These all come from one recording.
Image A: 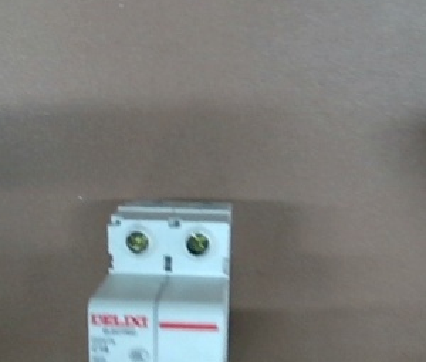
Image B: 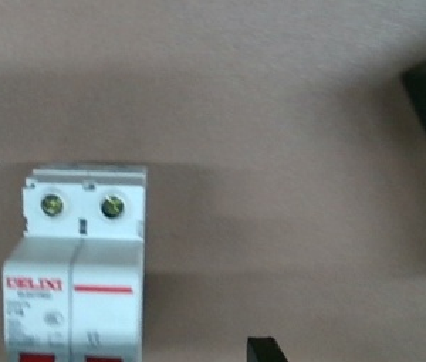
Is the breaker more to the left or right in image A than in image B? Right.
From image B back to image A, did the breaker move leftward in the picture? No.
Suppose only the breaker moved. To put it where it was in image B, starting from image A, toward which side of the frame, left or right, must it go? Left.
